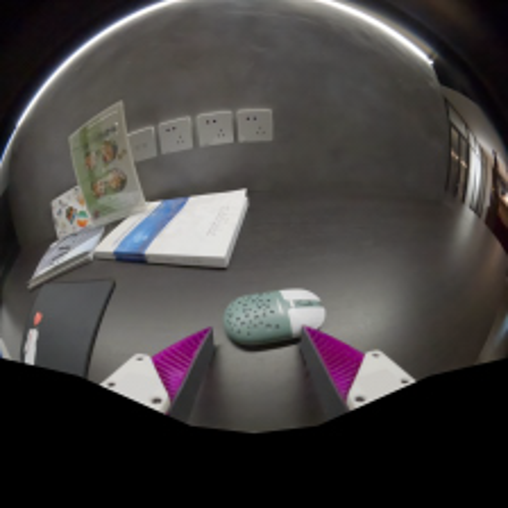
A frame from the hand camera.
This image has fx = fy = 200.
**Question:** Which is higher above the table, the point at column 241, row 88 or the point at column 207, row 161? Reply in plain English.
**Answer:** The one that's higher is the point at column 241, row 88.

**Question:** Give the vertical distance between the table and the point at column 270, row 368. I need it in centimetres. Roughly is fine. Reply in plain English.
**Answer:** The point at column 270, row 368 is 0 centimeters above the table.

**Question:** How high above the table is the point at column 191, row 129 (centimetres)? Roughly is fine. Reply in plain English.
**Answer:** The point at column 191, row 129 is 20 centimeters above the table.

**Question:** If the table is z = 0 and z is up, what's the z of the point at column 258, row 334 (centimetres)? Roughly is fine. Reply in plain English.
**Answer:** Relative to the table, the height of the point at column 258, row 334 is 2 centimeters.

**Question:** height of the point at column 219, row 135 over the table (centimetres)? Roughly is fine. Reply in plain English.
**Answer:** Relative to the table, the height of the point at column 219, row 135 is 17 centimeters.

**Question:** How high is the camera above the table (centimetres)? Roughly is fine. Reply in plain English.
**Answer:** The camera is 19 centimeters above the table.

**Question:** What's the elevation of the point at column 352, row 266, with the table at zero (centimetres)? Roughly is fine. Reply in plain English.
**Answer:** The point at column 352, row 266 is 0 centimeters above the table.

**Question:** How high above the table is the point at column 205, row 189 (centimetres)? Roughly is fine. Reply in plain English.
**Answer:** Relative to the table, the height of the point at column 205, row 189 is 3 centimeters.

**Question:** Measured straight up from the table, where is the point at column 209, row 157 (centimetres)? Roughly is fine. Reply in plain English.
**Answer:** Relative to the table, the height of the point at column 209, row 157 is 11 centimeters.

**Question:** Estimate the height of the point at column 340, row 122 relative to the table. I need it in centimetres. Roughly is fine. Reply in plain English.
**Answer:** Relative to the table, the height of the point at column 340, row 122 is 22 centimeters.

